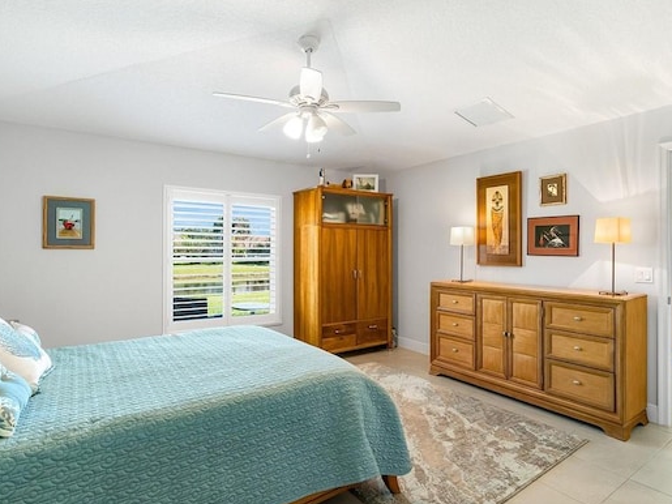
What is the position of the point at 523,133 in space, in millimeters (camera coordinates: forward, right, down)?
(3688, 1833, -1152)

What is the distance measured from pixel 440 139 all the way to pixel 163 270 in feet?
10.7

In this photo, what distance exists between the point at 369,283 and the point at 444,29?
339 centimetres

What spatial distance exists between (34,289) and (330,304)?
2945 mm

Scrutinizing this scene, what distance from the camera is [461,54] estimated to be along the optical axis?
2385 millimetres

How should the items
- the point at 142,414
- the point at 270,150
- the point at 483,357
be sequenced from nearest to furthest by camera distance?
the point at 142,414 < the point at 483,357 < the point at 270,150

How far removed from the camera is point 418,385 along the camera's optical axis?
149 inches

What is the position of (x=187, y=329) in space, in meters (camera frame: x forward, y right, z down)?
(4.40, -1.66, 0.86)

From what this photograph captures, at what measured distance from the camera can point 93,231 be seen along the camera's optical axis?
12.8 feet

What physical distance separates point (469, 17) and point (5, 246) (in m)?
4.14

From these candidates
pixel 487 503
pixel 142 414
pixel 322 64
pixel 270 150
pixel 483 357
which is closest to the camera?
pixel 142 414

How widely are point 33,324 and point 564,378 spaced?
467 cm

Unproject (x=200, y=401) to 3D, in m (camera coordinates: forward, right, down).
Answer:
(1.70, -0.58, 0.64)

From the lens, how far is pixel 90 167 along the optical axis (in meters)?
3.89

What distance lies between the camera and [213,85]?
287 centimetres

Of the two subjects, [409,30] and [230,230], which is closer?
[409,30]

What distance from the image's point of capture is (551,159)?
3.67 meters

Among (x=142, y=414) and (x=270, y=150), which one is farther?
(x=270, y=150)

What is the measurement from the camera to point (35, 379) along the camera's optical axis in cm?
188

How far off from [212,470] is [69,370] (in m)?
1.11

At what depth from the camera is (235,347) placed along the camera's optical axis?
2.53 m

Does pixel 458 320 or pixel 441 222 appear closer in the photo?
pixel 458 320

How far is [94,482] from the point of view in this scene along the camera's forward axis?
1.40 meters
